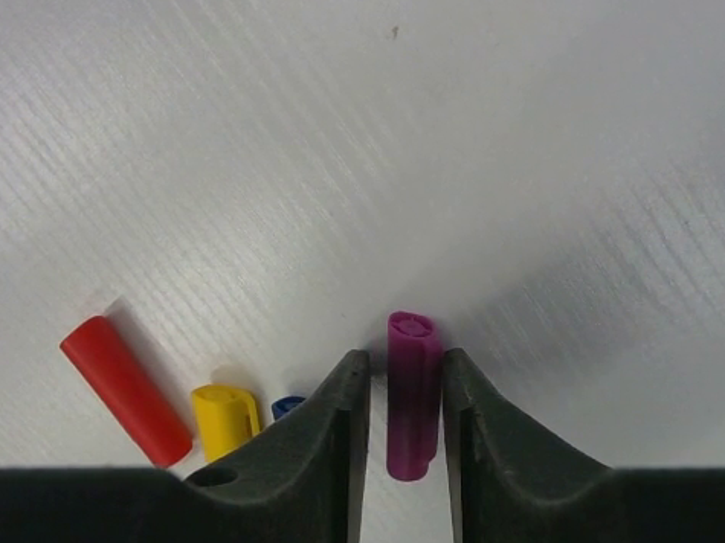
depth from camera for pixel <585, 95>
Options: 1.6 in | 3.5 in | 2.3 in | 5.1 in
5.1 in
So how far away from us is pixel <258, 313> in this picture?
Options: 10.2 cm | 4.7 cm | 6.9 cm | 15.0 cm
15.0 cm
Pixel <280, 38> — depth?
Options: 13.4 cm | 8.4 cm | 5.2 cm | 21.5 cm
13.4 cm
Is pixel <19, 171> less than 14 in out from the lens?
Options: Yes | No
Yes
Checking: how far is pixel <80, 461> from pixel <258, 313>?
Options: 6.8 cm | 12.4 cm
6.8 cm
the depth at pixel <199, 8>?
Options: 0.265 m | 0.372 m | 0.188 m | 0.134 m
0.134 m
